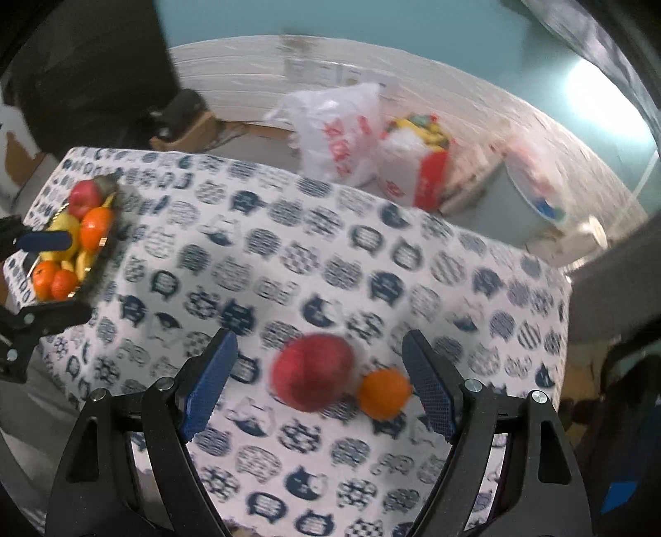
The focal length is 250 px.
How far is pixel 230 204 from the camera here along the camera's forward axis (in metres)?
0.294

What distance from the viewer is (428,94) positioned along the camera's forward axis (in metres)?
0.532

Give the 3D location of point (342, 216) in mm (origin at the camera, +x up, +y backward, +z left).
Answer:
(57, -282, -26)

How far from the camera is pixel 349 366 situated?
195mm

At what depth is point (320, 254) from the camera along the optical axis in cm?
27.5

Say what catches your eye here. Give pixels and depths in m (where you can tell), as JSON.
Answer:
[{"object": "cat-print tablecloth", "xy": [288, 256], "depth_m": 0.277}, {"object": "red apple", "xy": [313, 371], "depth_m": 0.179}, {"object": "small orange", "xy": [383, 393], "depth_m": 0.194}, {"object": "dark chair", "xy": [607, 281]}]

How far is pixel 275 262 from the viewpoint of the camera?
0.902ft

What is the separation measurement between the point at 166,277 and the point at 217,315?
0.256ft

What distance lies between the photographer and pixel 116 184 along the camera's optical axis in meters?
0.276

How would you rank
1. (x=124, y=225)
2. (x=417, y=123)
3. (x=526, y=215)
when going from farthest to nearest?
(x=417, y=123) > (x=526, y=215) > (x=124, y=225)

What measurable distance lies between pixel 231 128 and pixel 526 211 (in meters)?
1.053

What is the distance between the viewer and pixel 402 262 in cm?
26.8

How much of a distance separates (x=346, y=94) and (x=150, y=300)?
64.7 centimetres

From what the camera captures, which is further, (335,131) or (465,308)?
(335,131)

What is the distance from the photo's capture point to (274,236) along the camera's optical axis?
0.282 m

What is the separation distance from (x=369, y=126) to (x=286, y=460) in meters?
0.722

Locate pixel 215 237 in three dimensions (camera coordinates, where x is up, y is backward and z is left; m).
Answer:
(0.035, -0.279, 0.122)

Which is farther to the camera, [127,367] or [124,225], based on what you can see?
[124,225]
